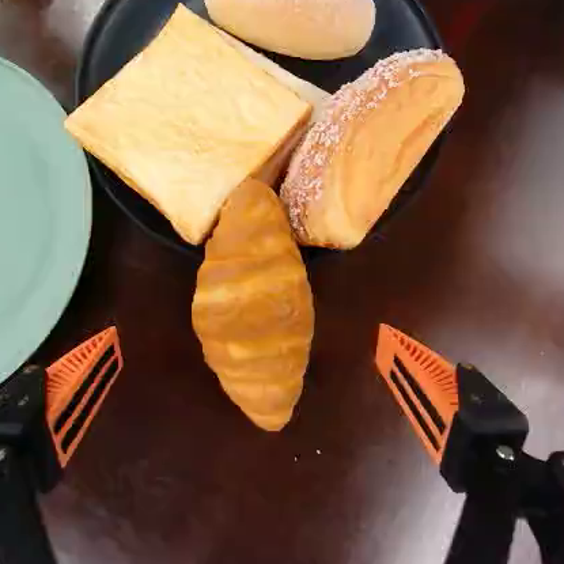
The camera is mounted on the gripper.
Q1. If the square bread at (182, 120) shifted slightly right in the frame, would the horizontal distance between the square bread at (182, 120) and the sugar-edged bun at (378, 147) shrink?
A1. yes

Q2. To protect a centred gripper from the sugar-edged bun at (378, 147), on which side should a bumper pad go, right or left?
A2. right

